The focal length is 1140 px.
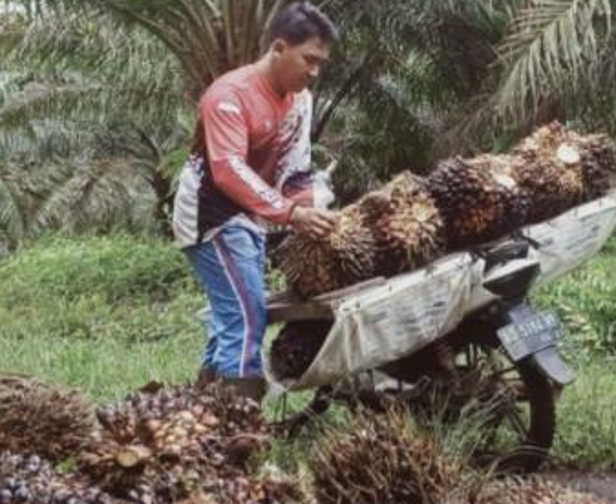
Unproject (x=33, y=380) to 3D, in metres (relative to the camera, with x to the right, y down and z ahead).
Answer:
(-0.76, 0.35, 3.25)

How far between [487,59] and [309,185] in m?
5.85

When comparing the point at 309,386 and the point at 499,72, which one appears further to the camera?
the point at 499,72

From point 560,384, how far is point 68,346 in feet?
14.4

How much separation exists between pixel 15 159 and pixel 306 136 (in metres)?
18.4

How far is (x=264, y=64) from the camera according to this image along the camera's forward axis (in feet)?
13.5

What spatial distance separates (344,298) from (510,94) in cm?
425

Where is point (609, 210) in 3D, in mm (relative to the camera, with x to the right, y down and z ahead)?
(1136, -155, 4277)

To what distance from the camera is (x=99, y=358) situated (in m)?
7.02

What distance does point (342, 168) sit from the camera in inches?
501

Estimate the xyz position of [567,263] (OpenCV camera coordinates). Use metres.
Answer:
(0.96, 0.04, 4.21)

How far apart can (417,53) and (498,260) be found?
6824mm

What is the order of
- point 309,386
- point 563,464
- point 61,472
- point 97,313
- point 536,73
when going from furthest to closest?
1. point 97,313
2. point 536,73
3. point 563,464
4. point 309,386
5. point 61,472

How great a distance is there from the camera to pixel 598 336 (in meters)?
6.91

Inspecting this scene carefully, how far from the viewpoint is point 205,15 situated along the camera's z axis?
8850 millimetres

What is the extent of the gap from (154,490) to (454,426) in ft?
4.74

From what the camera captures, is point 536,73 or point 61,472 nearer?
point 61,472

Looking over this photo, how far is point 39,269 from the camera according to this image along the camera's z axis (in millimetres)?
10482

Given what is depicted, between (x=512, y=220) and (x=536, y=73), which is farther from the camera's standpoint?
(x=536, y=73)

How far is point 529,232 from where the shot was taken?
4.03m

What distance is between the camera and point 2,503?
228 cm

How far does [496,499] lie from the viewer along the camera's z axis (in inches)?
105

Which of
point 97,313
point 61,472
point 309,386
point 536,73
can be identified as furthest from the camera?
point 97,313
